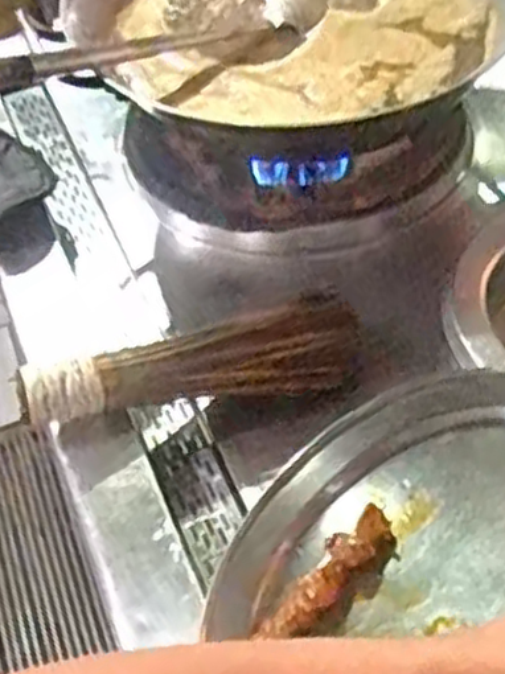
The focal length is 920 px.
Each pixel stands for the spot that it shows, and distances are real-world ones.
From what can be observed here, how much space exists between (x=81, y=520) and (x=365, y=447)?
234 mm

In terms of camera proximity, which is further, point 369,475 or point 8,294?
point 8,294

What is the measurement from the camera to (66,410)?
75.3 centimetres

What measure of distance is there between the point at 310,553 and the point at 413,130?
0.479 metres

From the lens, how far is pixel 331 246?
0.953 metres

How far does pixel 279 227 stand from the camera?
956 millimetres

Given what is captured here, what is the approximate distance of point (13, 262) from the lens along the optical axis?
36.56 inches

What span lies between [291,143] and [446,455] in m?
0.317

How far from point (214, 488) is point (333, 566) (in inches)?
5.97

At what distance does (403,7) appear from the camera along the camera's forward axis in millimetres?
1008

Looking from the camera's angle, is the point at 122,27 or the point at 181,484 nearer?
the point at 181,484

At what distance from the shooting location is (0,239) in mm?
921

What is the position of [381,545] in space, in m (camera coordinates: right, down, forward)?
(0.096, 0.156, 0.674)

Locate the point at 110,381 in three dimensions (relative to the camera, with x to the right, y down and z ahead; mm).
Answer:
(-115, 37, 759)

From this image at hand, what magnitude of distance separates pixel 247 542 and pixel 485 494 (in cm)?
18.7

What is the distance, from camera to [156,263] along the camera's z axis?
3.184 feet

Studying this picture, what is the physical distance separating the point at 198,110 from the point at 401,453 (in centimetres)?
38.9

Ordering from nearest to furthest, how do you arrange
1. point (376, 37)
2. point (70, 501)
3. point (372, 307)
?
point (70, 501)
point (372, 307)
point (376, 37)

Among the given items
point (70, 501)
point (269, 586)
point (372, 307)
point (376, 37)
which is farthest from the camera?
point (376, 37)

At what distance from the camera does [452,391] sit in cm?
73.6

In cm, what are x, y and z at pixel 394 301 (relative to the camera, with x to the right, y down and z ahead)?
(14.0, -3.4, 89.8)

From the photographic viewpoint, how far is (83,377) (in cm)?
75.3

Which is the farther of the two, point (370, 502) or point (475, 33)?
point (475, 33)
